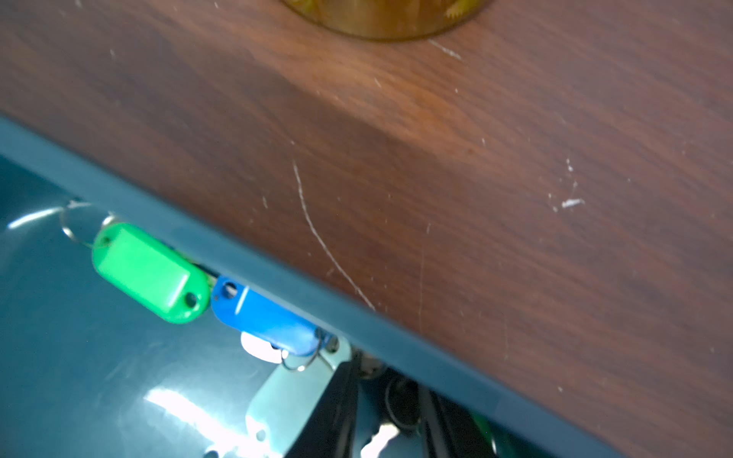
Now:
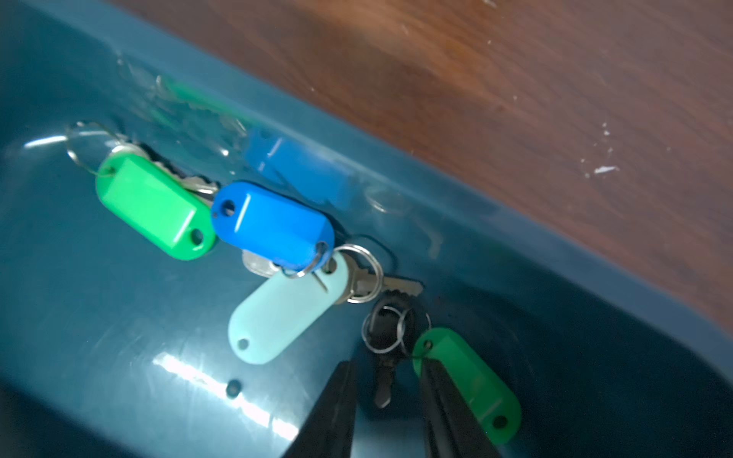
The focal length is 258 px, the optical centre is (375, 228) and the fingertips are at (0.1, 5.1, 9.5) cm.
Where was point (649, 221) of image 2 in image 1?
[616, 249]
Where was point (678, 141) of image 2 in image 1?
[638, 172]
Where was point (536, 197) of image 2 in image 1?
[509, 233]
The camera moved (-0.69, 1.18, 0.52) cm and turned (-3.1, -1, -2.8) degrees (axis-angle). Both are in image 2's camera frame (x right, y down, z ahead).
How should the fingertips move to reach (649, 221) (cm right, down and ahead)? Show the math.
In image 1: (616, 249)
Lens distortion: small
Corrected for the turn = (616, 249) rotated by (3.1, 1, 2.8) degrees = (623, 247)
Parallax in x = 623 - 649 = -26 px
Pixels from centre = 623 - 375 = 248 px
Depth = (focal length * move right - pixels from centre * move ahead) / parallax = (258 * (-0.69) - 248 * 0.52) / (-26) = (-178.02 - 128.96) / (-26) = -306.98 / (-26) = 11.8 cm
Right of the camera = (x - centre x) * depth / focal length = (649 - 375) * 11.8 / 258 = 12.5 cm
Down from the camera = (y - centre y) * depth / focal length = (221 - 228) * 11.8 / 258 = -0.3 cm
Offset = (right, down, depth) - fingertips = (12.5, -0.3, 11.8) - (0.1, 5.1, 9.5) = (12.4, -5.4, 2.3) cm
Between the fingers? no
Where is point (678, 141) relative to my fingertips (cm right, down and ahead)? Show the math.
In image 1: (638, 172)
Lens distortion: small
Corrected for the turn = (638, 172) rotated by (3.1, 1, 2.8) degrees = (654, 170)
Parallax in y = 170 - 141 = 29 px
Pixels from centre = 170 - 228 = -58 px
Depth = (focal length * move down - pixels from centre * move ahead) / parallax = (258 * 1.18 - (-58) * 0.52) / 29 = (304.44 - (-30.16)) / 29 = 334.6 / 29 = 11.5 cm
Right of the camera ≈ 13.6 cm
Down from the camera ≈ -3.7 cm
Offset = (right, down, depth) - fingertips = (13.6, -3.7, 11.5) - (0.1, 5.1, 9.5) = (13.5, -8.8, 2.0) cm
Between the fingers? no
